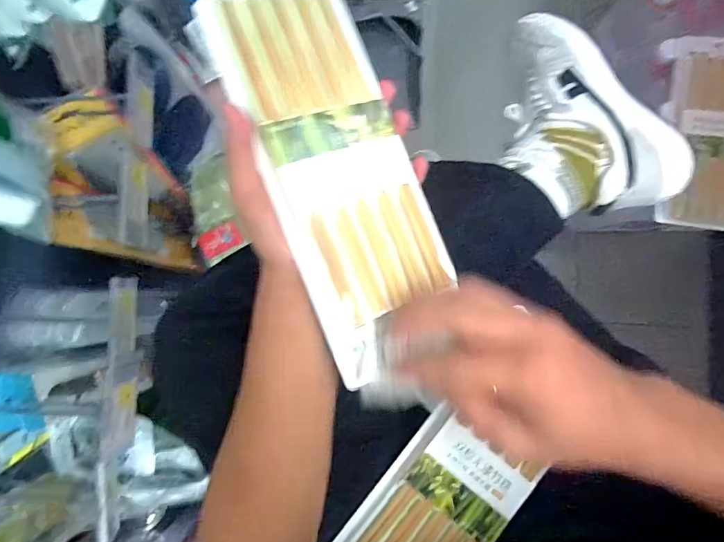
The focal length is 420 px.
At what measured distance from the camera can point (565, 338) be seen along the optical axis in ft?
0.740

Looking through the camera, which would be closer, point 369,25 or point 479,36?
point 369,25

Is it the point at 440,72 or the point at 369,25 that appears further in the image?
the point at 440,72

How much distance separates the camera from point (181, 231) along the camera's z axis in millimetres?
736

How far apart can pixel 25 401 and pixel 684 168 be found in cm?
78.1

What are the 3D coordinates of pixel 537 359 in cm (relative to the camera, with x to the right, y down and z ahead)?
(8.9, 4.5, 21.4)

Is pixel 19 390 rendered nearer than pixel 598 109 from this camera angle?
No

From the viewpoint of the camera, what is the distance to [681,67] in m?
0.617

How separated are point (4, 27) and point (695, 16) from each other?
3.094 ft

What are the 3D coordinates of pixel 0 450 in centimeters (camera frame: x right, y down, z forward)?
(-48.6, 24.1, 57.2)

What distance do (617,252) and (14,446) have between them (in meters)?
1.206

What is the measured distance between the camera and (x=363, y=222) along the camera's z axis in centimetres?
28.7

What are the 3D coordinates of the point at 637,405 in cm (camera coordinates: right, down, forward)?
(15.1, 7.4, 23.2)

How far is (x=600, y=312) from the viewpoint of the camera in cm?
105.0

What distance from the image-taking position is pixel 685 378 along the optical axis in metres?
0.924

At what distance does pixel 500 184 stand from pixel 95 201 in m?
0.530

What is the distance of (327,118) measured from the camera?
288 mm

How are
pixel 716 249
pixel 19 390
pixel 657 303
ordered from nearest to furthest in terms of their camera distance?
pixel 19 390
pixel 716 249
pixel 657 303

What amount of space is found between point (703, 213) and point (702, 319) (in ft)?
1.309

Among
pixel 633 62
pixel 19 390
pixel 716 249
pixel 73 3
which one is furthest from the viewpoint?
pixel 716 249

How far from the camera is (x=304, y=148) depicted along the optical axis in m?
0.279

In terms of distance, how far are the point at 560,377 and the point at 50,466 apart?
0.783 m

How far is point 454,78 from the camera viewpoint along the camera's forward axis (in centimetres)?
99.5
